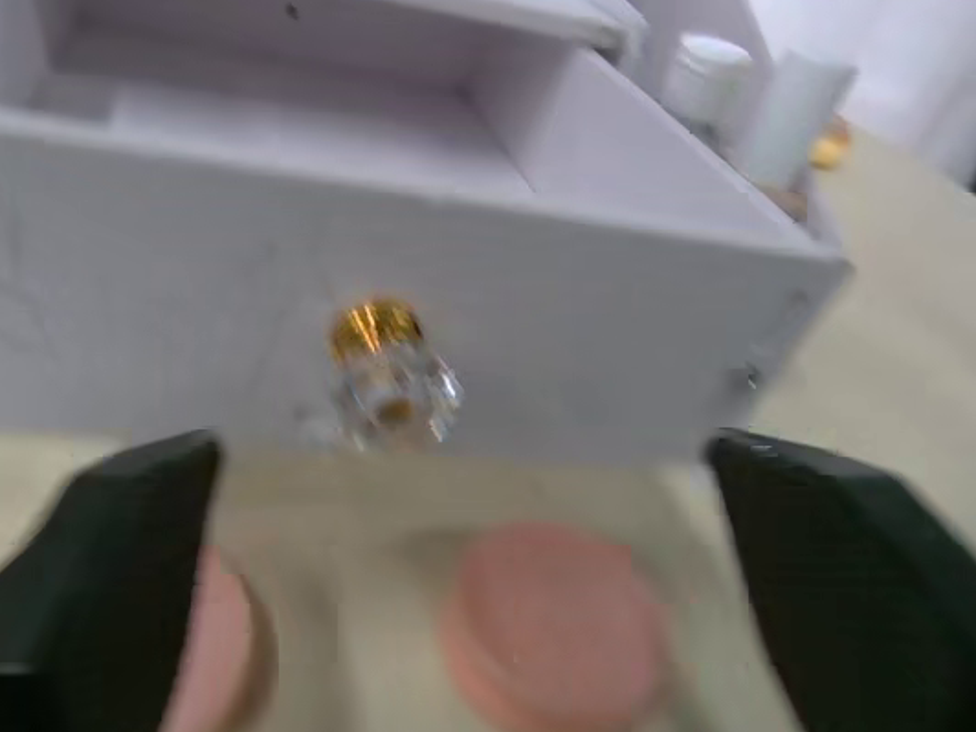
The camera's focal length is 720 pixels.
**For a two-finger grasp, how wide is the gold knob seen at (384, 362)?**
16 millimeters

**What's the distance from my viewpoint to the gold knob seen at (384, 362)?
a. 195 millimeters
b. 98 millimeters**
b

